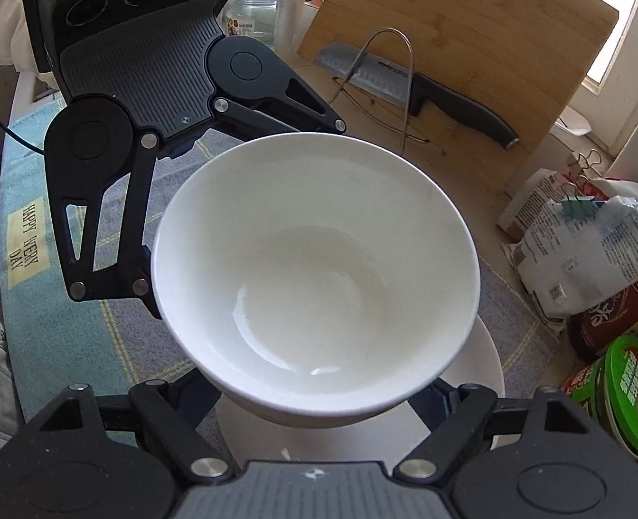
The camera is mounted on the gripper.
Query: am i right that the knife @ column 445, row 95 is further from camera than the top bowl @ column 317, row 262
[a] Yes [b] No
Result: a
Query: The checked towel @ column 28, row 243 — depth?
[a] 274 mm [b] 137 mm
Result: a
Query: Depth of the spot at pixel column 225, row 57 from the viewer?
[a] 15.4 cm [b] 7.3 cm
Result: a
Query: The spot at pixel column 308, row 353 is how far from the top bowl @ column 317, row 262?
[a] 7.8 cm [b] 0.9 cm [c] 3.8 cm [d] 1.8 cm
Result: c
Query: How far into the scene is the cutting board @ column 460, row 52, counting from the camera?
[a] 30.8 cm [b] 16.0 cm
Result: a
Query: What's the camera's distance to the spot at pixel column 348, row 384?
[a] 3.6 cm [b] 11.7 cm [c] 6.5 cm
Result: b
